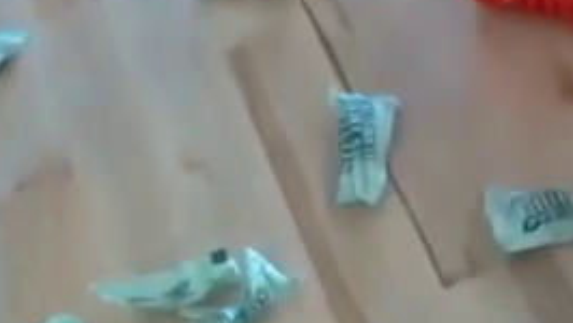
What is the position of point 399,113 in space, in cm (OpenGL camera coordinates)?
(4.9, 2.0, -29.9)

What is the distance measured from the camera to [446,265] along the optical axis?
26.3 cm

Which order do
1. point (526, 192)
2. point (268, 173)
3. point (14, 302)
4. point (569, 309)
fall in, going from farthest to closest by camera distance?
1. point (14, 302)
2. point (268, 173)
3. point (526, 192)
4. point (569, 309)

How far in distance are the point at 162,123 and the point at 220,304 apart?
10.1cm

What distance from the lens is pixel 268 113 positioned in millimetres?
325

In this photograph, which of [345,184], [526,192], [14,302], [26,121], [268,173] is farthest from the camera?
[26,121]

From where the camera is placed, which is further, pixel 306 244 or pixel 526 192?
pixel 306 244

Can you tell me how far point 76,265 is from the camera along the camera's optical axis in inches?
12.96

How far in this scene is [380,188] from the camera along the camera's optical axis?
0.922 feet

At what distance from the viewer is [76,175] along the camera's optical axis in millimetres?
351

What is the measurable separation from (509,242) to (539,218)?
0.015 meters

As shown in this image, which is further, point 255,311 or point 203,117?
point 203,117

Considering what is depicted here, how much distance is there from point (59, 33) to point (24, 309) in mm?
147

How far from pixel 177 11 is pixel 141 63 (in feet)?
0.105

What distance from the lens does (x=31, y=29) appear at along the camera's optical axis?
40.5 cm

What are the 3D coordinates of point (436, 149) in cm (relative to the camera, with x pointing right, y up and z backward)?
(6.2, 0.5, -28.6)

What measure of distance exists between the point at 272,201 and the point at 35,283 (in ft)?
0.383

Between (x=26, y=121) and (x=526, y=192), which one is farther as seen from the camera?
(x=26, y=121)

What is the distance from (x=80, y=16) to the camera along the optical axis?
1.301ft

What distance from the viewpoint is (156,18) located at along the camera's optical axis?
376 mm

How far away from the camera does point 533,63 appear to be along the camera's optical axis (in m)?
0.286

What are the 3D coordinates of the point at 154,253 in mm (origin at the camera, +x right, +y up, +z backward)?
(-56, -41, -317)
